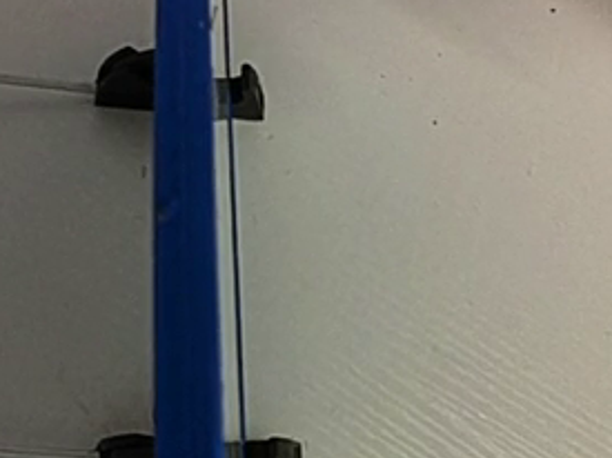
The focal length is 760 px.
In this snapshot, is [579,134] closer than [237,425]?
No

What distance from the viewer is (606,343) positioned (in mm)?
355

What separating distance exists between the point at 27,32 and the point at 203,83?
0.949ft

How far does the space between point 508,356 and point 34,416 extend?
0.20m

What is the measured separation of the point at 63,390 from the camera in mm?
265

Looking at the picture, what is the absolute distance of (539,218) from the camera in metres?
0.37

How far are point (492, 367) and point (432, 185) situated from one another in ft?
0.30

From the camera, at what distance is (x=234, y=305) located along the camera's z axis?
30.1 centimetres

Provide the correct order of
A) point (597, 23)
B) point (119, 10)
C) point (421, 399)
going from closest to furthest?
point (421, 399) < point (119, 10) < point (597, 23)

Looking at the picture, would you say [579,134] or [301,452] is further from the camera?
[579,134]

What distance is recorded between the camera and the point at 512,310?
344 millimetres

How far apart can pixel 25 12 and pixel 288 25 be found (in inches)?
5.07

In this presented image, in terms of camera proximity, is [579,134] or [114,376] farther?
[579,134]

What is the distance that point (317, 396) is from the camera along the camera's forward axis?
0.30 metres

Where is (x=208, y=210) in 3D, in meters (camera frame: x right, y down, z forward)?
(-0.008, -0.002, 0.065)

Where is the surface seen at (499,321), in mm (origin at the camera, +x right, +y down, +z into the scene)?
(89, 41, 338)

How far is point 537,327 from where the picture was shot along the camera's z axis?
34.4 centimetres

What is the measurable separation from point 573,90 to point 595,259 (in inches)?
4.23

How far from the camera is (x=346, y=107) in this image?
36.1 centimetres

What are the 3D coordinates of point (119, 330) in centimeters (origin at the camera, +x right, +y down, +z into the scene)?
(-7.1, 3.9, 28.1)

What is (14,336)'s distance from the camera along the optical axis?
0.875 feet

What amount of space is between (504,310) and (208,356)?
30.0cm

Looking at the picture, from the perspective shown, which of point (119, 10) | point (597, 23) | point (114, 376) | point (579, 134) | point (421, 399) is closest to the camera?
point (114, 376)
